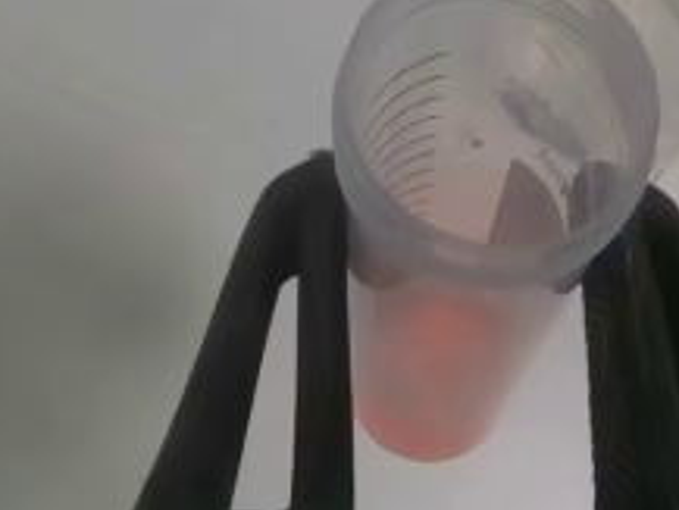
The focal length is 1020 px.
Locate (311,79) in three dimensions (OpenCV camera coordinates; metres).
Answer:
(-0.009, -0.056, 0.325)

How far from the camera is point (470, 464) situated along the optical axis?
0.311m

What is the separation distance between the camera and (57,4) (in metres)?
0.320

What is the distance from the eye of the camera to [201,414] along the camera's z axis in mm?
91

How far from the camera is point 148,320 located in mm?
308

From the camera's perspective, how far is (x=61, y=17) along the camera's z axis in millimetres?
319

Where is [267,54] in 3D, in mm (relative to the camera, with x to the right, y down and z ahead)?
(-23, -64, 324)

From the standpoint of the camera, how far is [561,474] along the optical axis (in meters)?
0.314

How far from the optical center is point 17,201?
309mm

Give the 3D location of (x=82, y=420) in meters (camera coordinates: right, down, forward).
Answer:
(-0.075, 0.049, 0.301)

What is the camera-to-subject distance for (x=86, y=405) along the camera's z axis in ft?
0.992

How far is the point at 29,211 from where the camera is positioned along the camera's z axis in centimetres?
30.9
